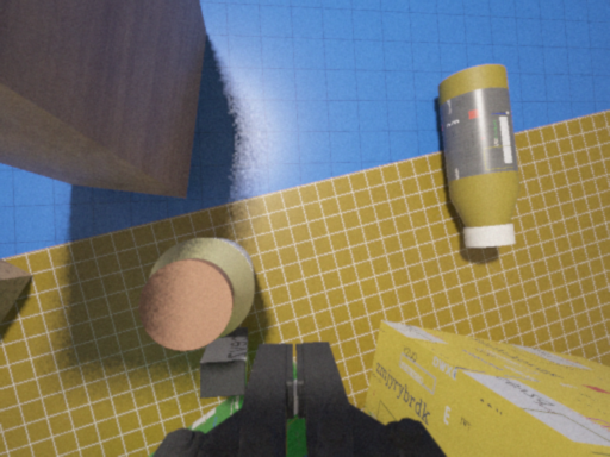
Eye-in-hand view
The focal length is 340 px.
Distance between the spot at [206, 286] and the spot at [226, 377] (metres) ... 0.071
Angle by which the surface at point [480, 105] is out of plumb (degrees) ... 63
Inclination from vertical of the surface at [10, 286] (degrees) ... 0
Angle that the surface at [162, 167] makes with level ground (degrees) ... 90
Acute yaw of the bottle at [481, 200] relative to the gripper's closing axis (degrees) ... 85
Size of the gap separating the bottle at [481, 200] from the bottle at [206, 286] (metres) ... 0.144
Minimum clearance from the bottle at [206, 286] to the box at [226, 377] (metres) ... 0.014
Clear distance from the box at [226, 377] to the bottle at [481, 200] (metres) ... 0.159
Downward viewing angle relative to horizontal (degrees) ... 81
